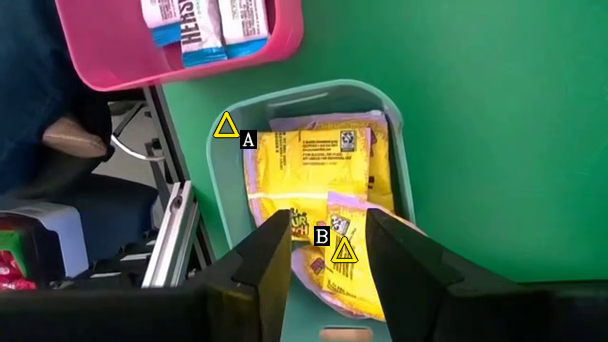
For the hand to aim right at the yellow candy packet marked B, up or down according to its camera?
Down, toward the yellow candy packet marked B.
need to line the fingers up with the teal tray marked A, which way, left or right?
Should be left.
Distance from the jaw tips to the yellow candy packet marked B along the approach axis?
Still 53 mm.
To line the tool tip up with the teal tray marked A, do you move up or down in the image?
In the picture, up.
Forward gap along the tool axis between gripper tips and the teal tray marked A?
That'd be 71 mm.
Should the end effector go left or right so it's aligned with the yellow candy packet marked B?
It's right for the yellow candy packet marked B.
